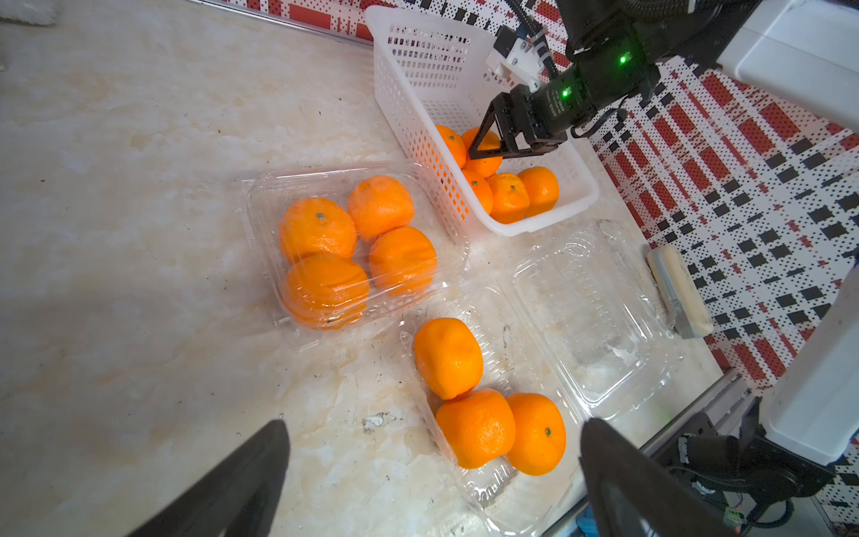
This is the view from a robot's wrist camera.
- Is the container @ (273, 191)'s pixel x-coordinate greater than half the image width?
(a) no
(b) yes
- (a)
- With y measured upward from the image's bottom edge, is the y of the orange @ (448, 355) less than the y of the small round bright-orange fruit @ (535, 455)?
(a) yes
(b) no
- (b)
